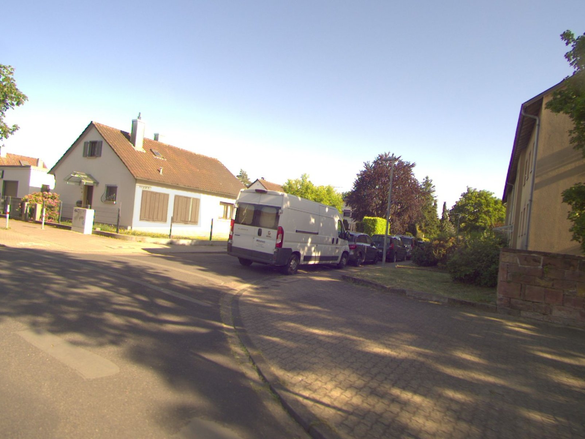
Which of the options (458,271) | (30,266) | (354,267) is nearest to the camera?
(30,266)

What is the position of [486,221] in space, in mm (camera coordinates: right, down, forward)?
(29673, 345, 53591)

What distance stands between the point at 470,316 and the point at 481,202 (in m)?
52.4

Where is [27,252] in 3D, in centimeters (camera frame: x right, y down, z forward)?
(-748, 91, 1057)

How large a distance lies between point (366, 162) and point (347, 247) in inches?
1497

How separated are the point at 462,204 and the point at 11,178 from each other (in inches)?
2129

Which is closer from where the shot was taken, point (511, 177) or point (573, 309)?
point (573, 309)

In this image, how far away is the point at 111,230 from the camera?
1910cm

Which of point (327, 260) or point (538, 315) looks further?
point (327, 260)

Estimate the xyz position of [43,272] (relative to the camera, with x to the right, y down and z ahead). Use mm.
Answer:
(-5014, 1034, 7525)

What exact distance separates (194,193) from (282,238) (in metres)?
14.8

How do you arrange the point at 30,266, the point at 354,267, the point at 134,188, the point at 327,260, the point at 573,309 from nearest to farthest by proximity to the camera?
the point at 573,309, the point at 30,266, the point at 327,260, the point at 354,267, the point at 134,188

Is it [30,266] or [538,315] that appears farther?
[30,266]

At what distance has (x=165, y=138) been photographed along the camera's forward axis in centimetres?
2801

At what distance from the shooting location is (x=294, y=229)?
36.6 feet

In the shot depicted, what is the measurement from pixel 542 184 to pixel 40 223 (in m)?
23.8

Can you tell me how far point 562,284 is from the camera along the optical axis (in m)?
7.03

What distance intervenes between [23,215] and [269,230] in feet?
56.2

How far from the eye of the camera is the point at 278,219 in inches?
422

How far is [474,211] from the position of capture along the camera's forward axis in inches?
2117

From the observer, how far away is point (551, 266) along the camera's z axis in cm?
717

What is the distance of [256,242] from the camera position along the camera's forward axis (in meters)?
11.1

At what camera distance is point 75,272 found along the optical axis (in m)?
7.87
